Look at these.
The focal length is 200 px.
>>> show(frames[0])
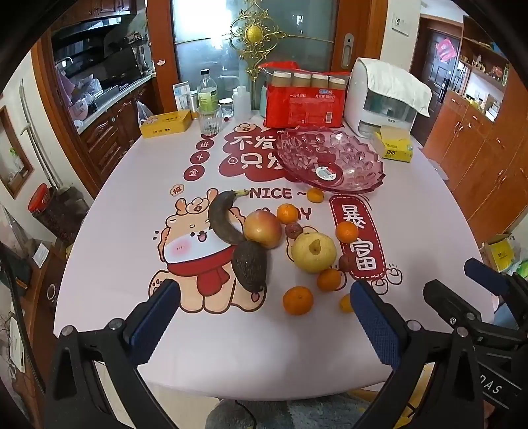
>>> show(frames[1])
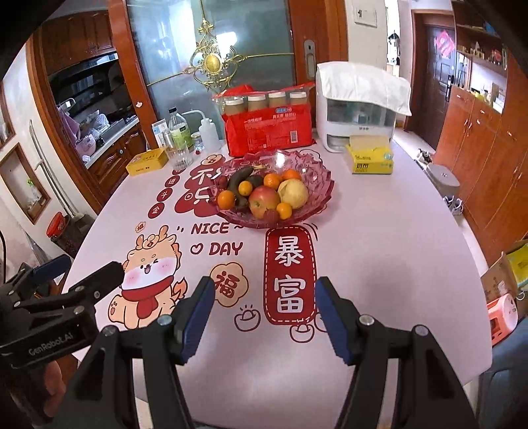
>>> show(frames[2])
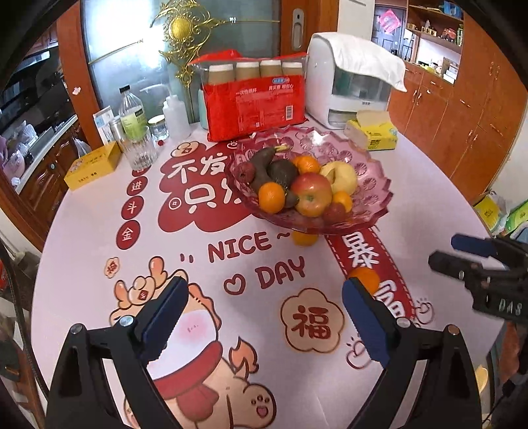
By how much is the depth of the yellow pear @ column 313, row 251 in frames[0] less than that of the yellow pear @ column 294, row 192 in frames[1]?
9.7 cm

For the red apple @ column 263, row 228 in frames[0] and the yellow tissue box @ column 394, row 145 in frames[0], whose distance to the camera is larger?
the yellow tissue box

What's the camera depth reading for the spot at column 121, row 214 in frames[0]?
about 39.9 cm

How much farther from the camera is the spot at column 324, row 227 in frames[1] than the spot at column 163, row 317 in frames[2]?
33.3 cm

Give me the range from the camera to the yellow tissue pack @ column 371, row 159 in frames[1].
about 47.9 cm

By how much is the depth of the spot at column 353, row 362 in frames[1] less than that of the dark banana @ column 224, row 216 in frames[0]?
31.1 cm

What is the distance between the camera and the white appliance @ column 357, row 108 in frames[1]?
about 47.2 cm

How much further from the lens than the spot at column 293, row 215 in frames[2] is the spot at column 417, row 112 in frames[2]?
about 99.4 cm

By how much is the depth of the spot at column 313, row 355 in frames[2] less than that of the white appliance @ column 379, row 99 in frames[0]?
29.0 cm

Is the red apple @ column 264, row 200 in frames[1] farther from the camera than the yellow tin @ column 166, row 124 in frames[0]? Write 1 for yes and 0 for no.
0

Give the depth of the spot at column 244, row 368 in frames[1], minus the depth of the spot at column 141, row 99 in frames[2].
-16.8 cm

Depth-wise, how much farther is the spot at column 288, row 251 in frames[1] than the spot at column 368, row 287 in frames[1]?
about 7.0 cm

